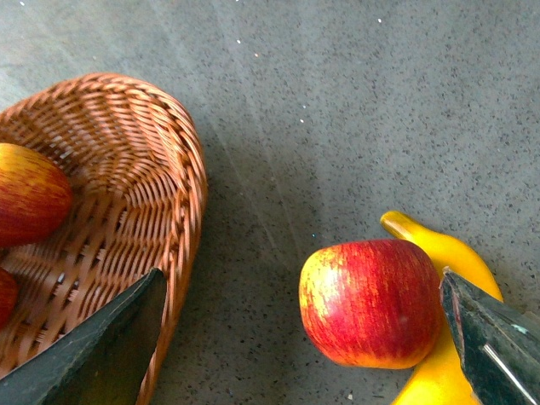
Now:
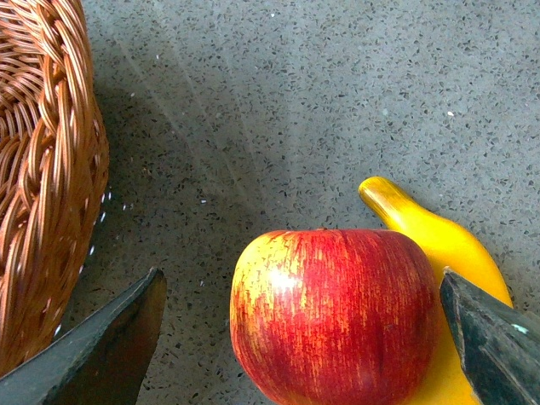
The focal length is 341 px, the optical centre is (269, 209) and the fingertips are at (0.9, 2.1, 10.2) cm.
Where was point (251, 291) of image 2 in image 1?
[315, 281]
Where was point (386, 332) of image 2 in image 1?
[401, 294]
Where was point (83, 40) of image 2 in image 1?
[197, 140]
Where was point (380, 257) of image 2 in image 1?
[393, 251]
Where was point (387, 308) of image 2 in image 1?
[400, 279]
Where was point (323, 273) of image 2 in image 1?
[358, 262]
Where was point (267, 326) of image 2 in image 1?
[327, 300]
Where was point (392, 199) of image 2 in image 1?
[405, 225]
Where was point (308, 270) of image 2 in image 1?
[349, 262]
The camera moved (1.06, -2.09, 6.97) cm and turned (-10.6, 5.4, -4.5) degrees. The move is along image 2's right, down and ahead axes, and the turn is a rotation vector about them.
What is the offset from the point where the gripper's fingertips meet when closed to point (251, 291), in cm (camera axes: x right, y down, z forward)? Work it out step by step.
Same point in image 1: (315, 281)
Lens distortion: small
Without the rotation = (315, 281) rotated by (10.6, -5.4, 4.5) degrees = (279, 219)
Disparity in y = 219 - 291 = -72 px
Pixels from centre = 219 - 209 = 10 px
Depth = (focal length × move down - pixels from centre × move ahead) / disparity = (341 × (-2.09) - 10 × 6.97) / (-72) = (-712.69 - 69.7) / (-72) = -782.39 / (-72) = 10.9 cm
Right of the camera = (x - centre x) × depth / focal length = (251 - 269) × 10.9 / 341 = -0.6 cm
Down from the camera = (y - centre y) × depth / focal length = (291 - 209) × 10.9 / 341 = 2.6 cm
Offset = (right, down, depth) - fingertips = (-0.6, 2.6, 10.9) - (0.9, 2.1, 10.2) = (-1.5, 0.5, 0.7) cm
Would closing now pinch that exact spot? yes
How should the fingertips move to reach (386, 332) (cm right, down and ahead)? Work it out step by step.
Same point in image 1: (401, 294)
Lens distortion: small
Without the rotation = (401, 294) rotated by (10.6, -5.4, 4.5) degrees = (358, 236)
Disparity in y = 236 - 332 = -96 px
Pixels from centre = 236 - 209 = 27 px
Depth = (focal length × move down - pixels from centre × move ahead) / disparity = (341 × (-2.09) - 27 × 6.97) / (-96) = (-712.69 - 188.19) / (-96) = -900.88 / (-96) = 9.4 cm
Right of the camera = (x - centre x) × depth / focal length = (386 - 269) × 9.4 / 341 = 3.2 cm
Down from the camera = (y - centre y) × depth / focal length = (332 - 209) × 9.4 / 341 = 3.4 cm
Offset = (right, down, depth) - fingertips = (3.2, 3.4, 9.4) - (0.9, 2.1, 10.2) = (2.3, 1.3, -0.8) cm
Would closing now pinch that exact spot? maybe
